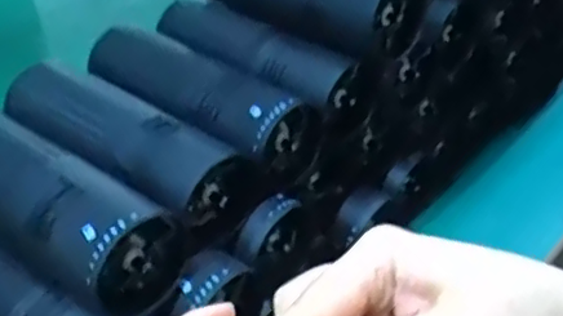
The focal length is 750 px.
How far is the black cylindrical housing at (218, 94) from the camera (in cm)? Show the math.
Edge pixels: (100, 36), (313, 153)
Real size ≈ 15.1 cm
Size in the image = √((313 − 100)² + (153 − 36)²) = 243 px
Depth = focal length × real size ÷ size in the image = 750 × 15.1 ÷ 243 = 46.6 cm
